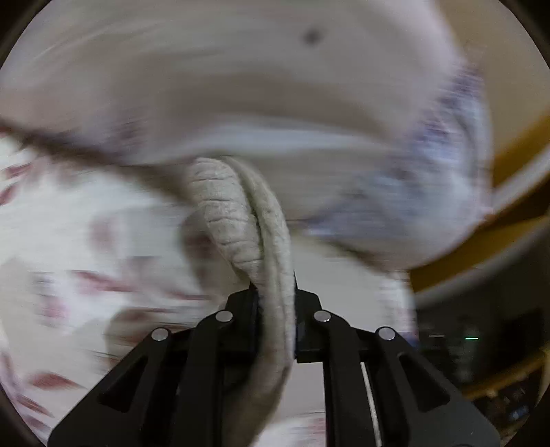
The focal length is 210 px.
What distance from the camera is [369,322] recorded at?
31.6 cm

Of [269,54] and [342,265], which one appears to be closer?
[269,54]

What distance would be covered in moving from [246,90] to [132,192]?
12.4 cm

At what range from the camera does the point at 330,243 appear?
0.32 metres

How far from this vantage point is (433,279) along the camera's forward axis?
1.38 meters

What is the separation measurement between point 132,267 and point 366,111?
210mm

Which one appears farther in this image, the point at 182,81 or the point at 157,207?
the point at 157,207

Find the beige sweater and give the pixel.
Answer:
(240, 220)

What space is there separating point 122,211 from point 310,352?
6.44 inches

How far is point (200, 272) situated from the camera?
0.17 m

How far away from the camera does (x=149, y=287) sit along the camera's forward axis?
134 mm

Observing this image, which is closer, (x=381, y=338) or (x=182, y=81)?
(x=381, y=338)

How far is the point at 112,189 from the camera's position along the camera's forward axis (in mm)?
136

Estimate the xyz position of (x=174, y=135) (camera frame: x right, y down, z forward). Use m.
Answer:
(-0.066, -0.060, 0.121)

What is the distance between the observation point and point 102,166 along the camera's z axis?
123mm

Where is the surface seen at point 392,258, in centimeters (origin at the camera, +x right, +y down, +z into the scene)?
(24.1, 6.6, 37.9)

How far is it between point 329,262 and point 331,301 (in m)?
0.06

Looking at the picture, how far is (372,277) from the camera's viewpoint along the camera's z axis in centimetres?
39.3
